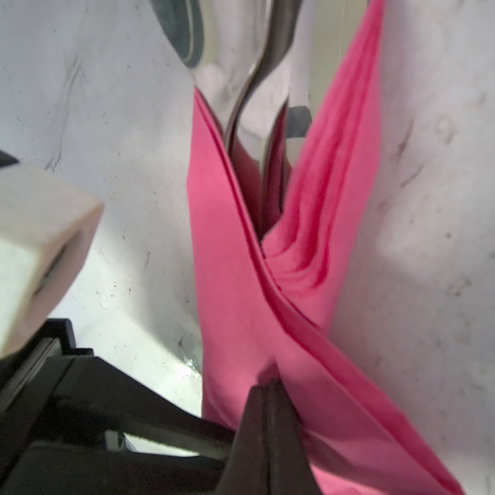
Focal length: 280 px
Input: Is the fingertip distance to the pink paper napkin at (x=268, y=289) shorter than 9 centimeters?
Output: yes
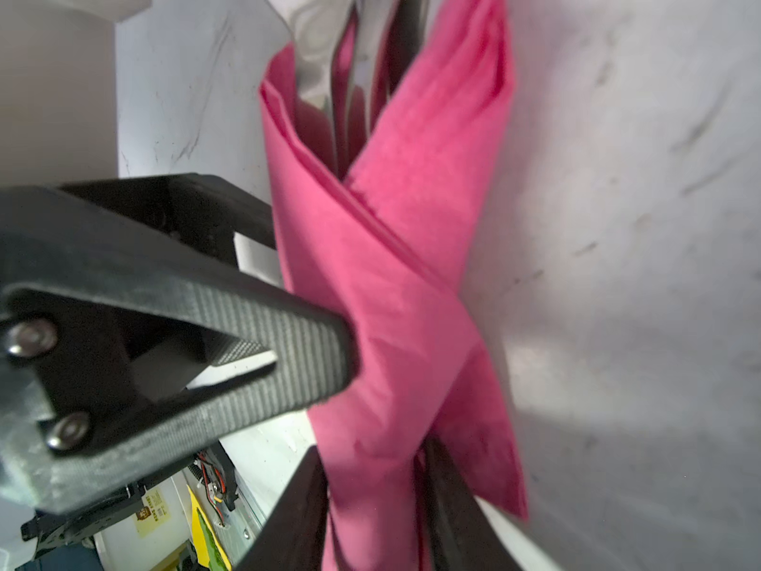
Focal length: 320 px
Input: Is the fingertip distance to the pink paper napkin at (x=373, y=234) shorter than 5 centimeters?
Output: no
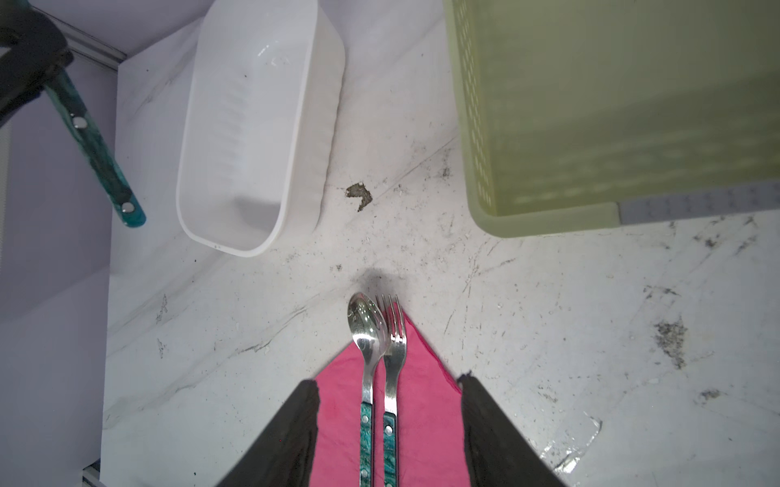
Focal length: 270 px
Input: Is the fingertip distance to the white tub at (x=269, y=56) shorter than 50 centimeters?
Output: yes
